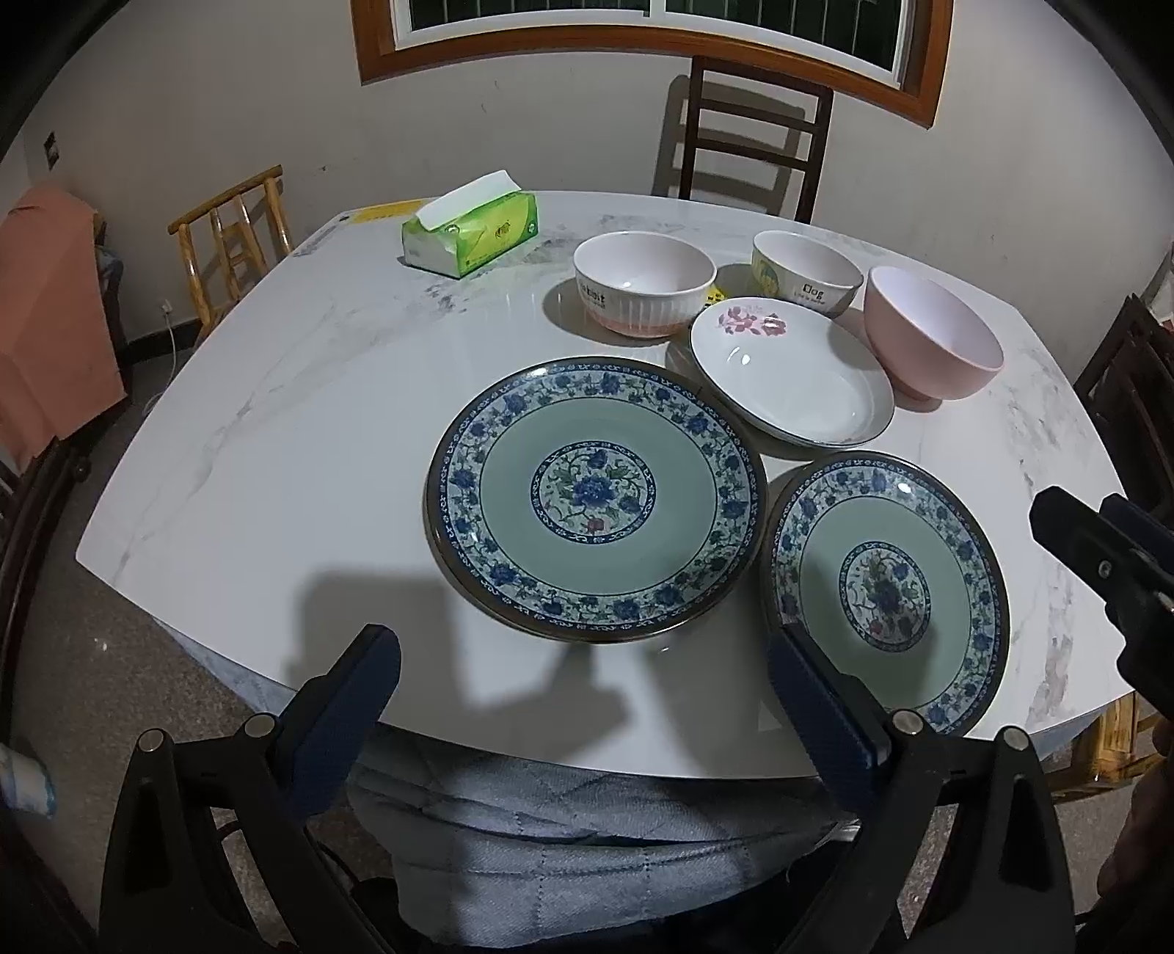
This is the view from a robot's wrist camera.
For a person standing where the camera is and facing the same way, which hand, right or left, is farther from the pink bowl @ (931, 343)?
Left
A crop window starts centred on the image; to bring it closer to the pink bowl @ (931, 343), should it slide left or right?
Right
